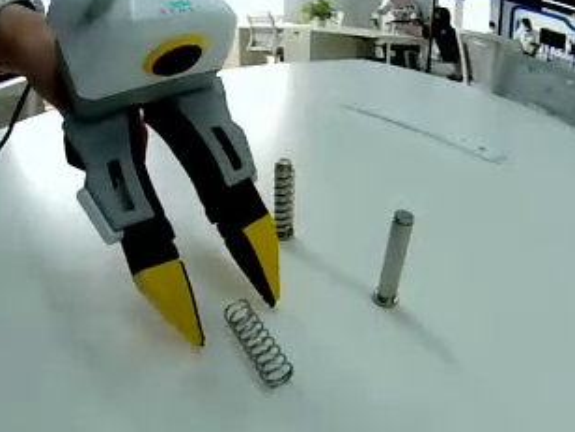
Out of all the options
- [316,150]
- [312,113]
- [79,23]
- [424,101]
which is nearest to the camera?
[79,23]

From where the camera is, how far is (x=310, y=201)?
1.127ft

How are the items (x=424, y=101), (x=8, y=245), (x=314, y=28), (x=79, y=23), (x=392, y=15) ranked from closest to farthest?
(x=79, y=23)
(x=8, y=245)
(x=424, y=101)
(x=314, y=28)
(x=392, y=15)

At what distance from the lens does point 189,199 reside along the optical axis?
1.120 ft

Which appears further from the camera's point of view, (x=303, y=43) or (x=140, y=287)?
(x=303, y=43)

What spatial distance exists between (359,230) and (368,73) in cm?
81.9

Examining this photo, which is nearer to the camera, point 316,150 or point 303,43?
point 316,150

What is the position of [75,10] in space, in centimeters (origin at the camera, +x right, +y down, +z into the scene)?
(-7.9, -8.6, 12.6)

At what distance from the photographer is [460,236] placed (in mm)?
304

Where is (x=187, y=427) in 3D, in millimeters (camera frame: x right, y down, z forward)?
(-43, 93, 153)

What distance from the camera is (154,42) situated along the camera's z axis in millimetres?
139

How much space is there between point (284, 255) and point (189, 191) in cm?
13.1

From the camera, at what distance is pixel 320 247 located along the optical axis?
0.920 feet

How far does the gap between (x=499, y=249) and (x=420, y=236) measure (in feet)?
0.227

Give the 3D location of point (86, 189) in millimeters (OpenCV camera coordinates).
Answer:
(-97, -15, 176)

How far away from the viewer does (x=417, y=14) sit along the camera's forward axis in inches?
140.66

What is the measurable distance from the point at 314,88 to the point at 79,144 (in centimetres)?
65.2

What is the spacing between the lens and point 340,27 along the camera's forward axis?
4000 millimetres

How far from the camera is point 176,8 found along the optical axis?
137 millimetres

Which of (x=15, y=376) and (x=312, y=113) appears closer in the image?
(x=15, y=376)

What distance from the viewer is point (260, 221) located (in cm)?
21.9

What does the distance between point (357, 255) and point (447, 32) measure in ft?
13.388

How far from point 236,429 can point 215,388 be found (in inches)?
1.00
